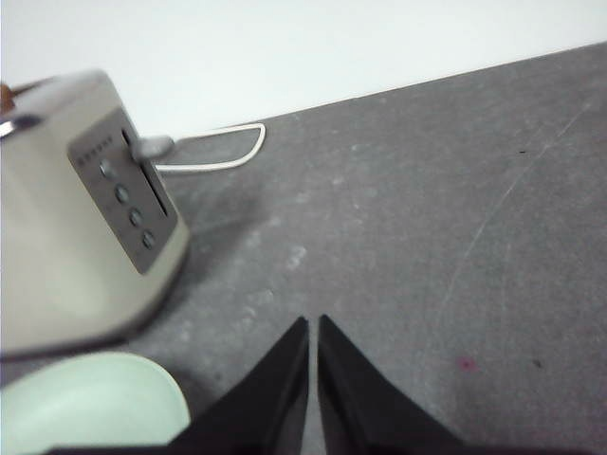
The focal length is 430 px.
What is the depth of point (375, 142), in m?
0.539
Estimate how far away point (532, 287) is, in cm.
28.1
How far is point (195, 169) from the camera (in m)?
0.610
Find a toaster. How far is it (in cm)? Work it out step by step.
Location: (96, 236)
Edges: (94, 71), (94, 343)
Span in the image = 343 − 71 = 272 px
True span ≈ 20.7 cm
Distance = focal length × true span / span in the image = 430 × 20.7 / 272 = 32.7 cm
